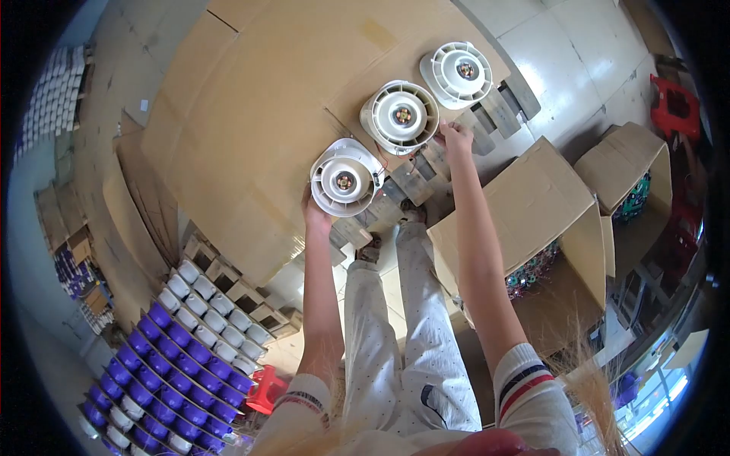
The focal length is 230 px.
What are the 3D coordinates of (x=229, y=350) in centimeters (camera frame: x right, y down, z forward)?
(-75.3, 69.2, 100.7)

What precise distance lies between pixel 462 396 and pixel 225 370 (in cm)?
113.8

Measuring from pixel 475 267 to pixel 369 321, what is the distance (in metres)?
0.42

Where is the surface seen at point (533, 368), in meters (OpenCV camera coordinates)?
(0.166, 0.139, 0.151)

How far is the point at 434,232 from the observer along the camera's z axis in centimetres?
57.7

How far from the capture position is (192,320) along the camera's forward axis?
0.94 metres

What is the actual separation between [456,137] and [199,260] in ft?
4.85

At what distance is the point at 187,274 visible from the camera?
1010 millimetres

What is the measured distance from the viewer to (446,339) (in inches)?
18.34

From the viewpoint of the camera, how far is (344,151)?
409mm

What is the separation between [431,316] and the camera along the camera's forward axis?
1.662 feet

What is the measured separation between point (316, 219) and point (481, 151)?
0.54 metres

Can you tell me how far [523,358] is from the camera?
16.5cm

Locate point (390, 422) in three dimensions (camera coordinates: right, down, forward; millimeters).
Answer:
(56, 424, 373)

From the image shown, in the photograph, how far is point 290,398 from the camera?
0.687ft

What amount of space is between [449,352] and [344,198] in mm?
401

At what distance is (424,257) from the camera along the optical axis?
2.471 feet

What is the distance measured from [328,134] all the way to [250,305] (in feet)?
4.18
